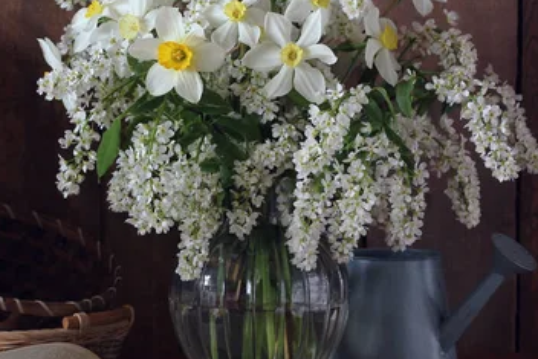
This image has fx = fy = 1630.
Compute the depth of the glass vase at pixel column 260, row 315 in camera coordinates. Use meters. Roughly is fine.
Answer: It's 1.48 m away.
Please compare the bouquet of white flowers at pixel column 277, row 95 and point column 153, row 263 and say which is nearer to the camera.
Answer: The closer one is the bouquet of white flowers at pixel column 277, row 95.
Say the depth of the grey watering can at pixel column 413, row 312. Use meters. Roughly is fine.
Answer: It's 1.58 m away.
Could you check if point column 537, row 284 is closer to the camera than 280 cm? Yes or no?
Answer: Yes.
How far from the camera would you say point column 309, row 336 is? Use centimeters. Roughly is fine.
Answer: Approximately 149 cm.
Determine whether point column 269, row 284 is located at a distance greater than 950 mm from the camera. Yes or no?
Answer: Yes.
